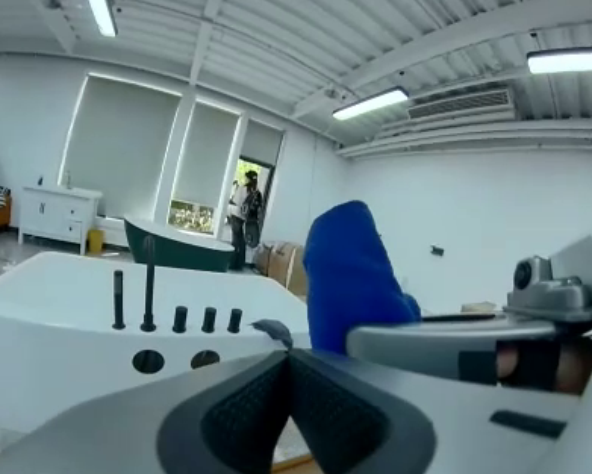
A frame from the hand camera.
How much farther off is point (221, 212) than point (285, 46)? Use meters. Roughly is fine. about 1.6m
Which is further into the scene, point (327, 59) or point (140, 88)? point (140, 88)
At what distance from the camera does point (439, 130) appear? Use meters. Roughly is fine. about 2.6m
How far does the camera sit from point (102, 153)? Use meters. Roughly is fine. about 2.6m
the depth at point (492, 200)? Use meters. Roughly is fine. about 2.4m
